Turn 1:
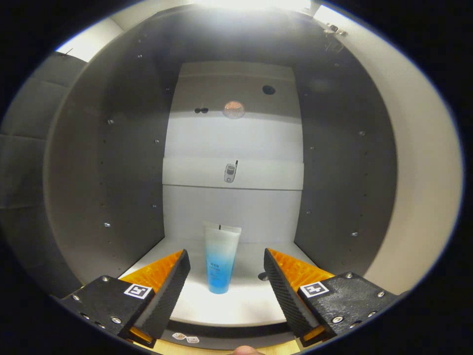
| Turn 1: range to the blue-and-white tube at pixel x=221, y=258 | 17 centimetres |
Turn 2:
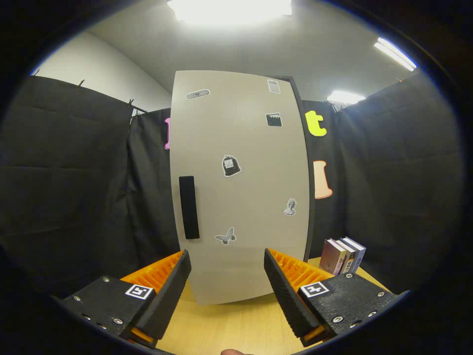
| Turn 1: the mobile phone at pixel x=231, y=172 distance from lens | 36 centimetres |
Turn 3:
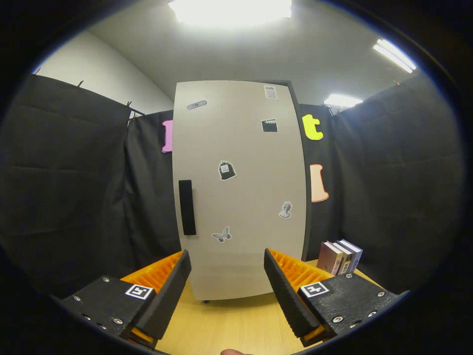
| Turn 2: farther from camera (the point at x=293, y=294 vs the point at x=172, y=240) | The point at x=172, y=240 |
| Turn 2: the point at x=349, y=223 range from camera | 91 centimetres |
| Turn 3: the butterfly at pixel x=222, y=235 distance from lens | 30 centimetres |
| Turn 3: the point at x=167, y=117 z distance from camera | 115 centimetres |
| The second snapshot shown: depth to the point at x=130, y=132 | 106 centimetres |
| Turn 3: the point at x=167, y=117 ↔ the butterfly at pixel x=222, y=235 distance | 122 centimetres |
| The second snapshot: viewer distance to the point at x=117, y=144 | 93 centimetres |
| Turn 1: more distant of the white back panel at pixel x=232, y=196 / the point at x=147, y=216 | The white back panel at pixel x=232, y=196 |
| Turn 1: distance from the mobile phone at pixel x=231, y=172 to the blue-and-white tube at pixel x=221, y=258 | 23 centimetres |
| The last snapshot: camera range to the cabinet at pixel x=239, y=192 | 31 centimetres |
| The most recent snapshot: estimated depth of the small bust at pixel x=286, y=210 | 33 centimetres |
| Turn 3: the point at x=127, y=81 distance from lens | 126 centimetres |
